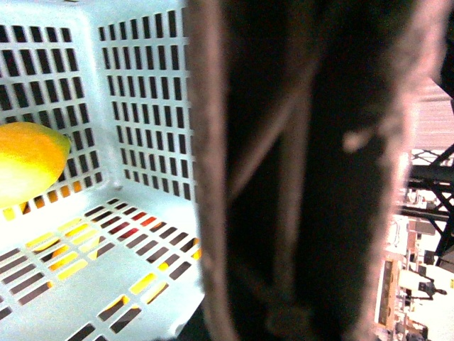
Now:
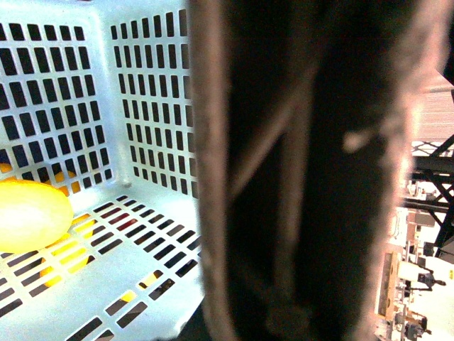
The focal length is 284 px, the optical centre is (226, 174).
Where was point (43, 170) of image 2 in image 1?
moved
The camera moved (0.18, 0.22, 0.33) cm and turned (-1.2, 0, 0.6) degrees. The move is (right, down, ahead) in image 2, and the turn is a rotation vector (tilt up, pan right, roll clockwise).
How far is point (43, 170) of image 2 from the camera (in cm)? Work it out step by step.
In image 1: it moved, so can't triangulate
Depth ≈ 28.0 cm
